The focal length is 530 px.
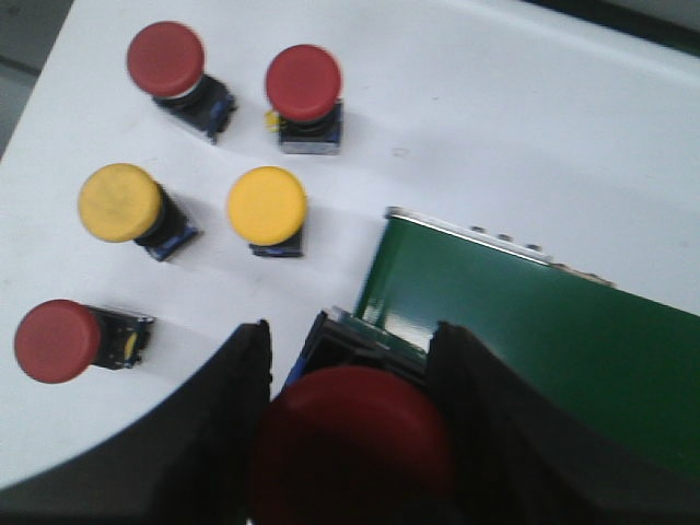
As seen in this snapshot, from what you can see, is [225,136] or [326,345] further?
[225,136]

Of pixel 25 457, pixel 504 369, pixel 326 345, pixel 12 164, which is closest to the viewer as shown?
pixel 504 369

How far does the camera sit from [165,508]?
0.062 metres

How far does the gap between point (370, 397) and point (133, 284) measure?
262 millimetres

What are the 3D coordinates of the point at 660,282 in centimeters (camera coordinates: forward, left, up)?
(32.1, -18.4, -2.6)

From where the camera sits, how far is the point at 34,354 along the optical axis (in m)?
0.245

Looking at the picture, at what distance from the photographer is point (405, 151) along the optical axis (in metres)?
0.333

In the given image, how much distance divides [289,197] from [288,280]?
0.273 ft

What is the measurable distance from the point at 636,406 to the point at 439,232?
0.118m

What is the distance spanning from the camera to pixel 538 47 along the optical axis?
340 mm

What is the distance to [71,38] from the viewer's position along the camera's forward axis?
0.343 metres

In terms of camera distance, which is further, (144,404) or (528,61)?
(528,61)

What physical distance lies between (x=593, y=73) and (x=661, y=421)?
20.8cm

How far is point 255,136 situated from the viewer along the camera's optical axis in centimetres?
33.5

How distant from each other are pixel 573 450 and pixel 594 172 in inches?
11.49

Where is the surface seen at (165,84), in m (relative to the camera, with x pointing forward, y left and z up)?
(0.261, 0.090, 0.074)

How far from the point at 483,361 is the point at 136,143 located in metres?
0.291

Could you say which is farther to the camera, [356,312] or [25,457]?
[25,457]

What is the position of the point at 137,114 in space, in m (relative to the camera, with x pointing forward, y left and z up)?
(0.337, 0.133, 0.077)

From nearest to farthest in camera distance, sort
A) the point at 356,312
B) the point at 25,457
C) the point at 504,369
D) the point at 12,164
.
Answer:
the point at 504,369 → the point at 356,312 → the point at 25,457 → the point at 12,164

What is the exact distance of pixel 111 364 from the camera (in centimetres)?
28.1

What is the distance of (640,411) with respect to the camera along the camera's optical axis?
0.805 ft

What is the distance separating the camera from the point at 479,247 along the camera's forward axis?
0.835 feet
